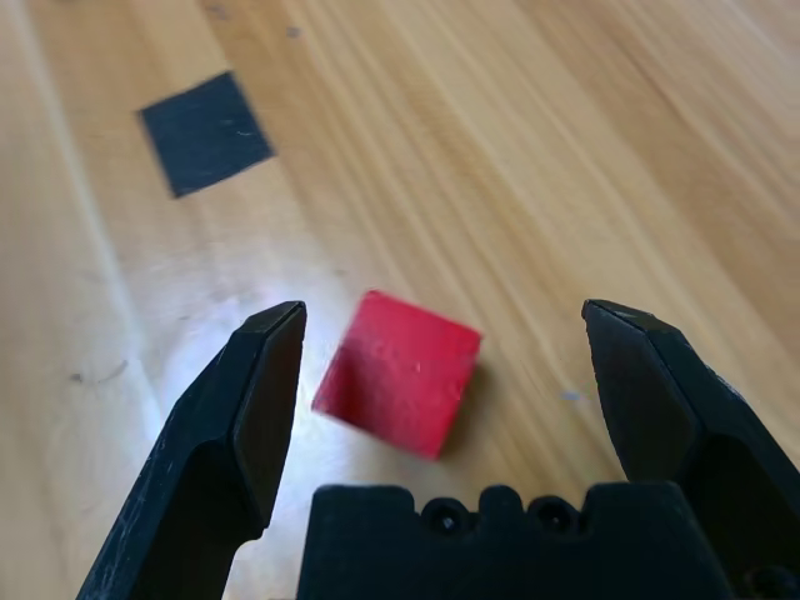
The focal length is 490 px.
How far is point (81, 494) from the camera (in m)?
0.17
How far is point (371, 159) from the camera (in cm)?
21.1
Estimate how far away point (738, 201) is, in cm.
20.1
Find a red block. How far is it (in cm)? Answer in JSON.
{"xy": [398, 371], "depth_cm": 14.1}
